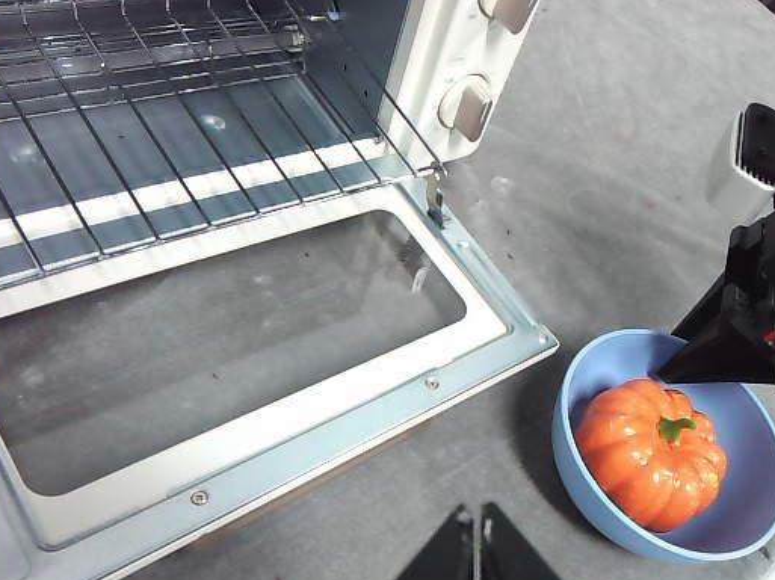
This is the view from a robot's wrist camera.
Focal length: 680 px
<question>Suppose the photo fades out column by column, beginning on the right. Is the bowl at (x=754, y=497) gone before the middle of the picture?</question>
<answer>yes</answer>
<question>If the image gets a direction arrow showing which way the pumpkin must move to reach the gripper, does it point left or right?</question>
<answer>left</answer>
<question>If the arm jogs its gripper a bit to the left in the camera image, does that move it toward or away from the pumpkin?</question>
<answer>away from</answer>
<question>Would the part of the bowl at (x=754, y=497) survive a crop that discards the right half of the image?</question>
<answer>no</answer>
